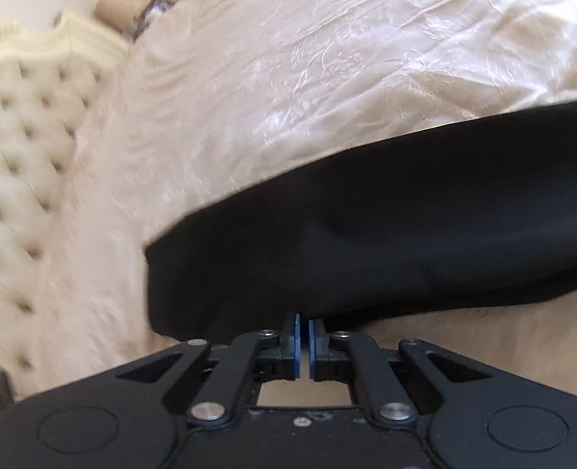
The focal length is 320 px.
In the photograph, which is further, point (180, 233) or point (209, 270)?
point (180, 233)

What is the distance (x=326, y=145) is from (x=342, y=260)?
0.361 feet

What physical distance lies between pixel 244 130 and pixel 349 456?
0.353 metres

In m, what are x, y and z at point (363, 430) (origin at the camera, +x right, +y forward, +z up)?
(0.013, 0.050, -0.036)

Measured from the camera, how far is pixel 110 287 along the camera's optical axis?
0.469m

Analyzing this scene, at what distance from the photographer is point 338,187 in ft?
0.754

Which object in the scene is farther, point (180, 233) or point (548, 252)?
point (180, 233)

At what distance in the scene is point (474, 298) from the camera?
6.10 inches

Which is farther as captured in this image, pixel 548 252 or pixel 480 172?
pixel 480 172

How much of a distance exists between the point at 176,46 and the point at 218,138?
0.531 m

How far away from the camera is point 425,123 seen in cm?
20.8

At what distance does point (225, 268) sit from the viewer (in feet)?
0.914

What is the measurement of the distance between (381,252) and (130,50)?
113.9cm

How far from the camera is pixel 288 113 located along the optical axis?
12.24 inches

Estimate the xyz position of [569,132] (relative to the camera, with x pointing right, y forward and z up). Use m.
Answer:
(0.172, 0.133, 0.065)

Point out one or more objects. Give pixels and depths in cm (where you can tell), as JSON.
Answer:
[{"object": "pants", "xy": [382, 238], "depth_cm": 19.4}, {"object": "tufted cream headboard", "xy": [7, 152]}]

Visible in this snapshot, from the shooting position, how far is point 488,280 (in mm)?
146

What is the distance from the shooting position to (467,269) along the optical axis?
155 mm
